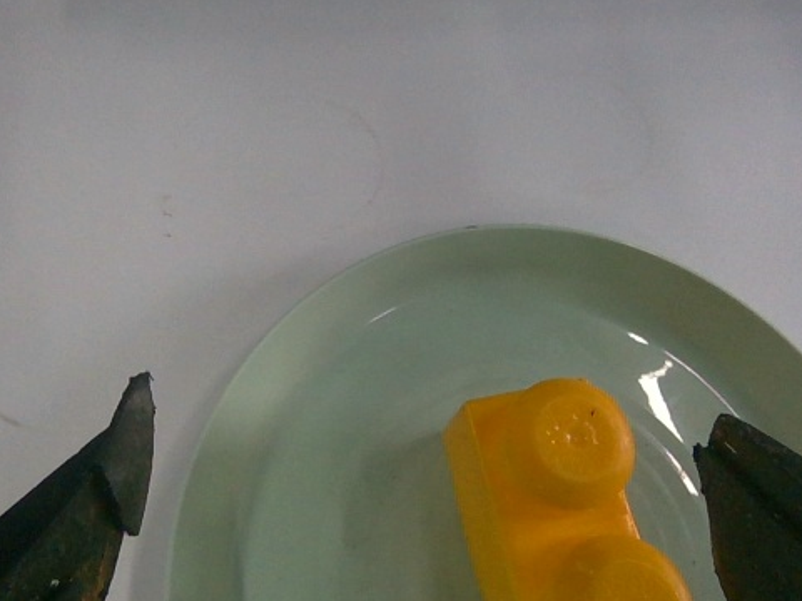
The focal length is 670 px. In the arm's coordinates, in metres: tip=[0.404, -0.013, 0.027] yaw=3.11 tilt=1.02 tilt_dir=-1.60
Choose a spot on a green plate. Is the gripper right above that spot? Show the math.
Green plate: at (321, 571)
Going straight down, the gripper lands at: (395, 534)
Offset right in the picture ≈ -0.019 m
Offset up in the picture ≈ -0.009 m
Picture right, in the arm's axes = (cos(yaw), sin(yaw)) = (cos(3.11), sin(3.11)) = (-1.000, 0.032)
Picture up, in the arm's axes = (-sin(yaw), cos(yaw)) = (-0.032, -1.000)
Move = offset right × picture right + offset up × picture up = -0.019 × (-1.000, 0.032) + (-0.009) × (-0.032, -1.000) = (0.019, 0.008) m
Target = tip + move = (0.404, -0.013) + (0.019, 0.008) = (0.423, -0.005) m
Distance to move = √(0.019² + 0.008²) = 0.021 m
Lined up (within 0.02 m)? 0.021 ≥ 0.02, so no
